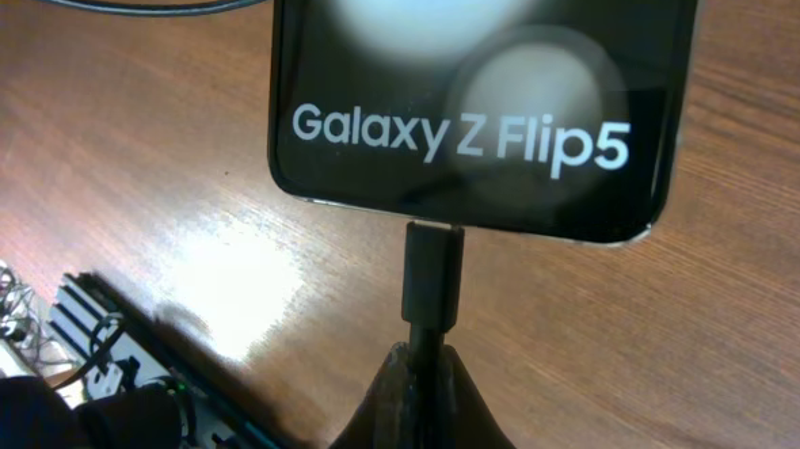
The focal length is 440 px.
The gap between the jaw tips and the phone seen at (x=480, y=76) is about 61 millimetres.
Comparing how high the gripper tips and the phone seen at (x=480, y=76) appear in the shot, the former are lower.
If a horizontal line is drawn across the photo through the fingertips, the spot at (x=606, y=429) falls below it.
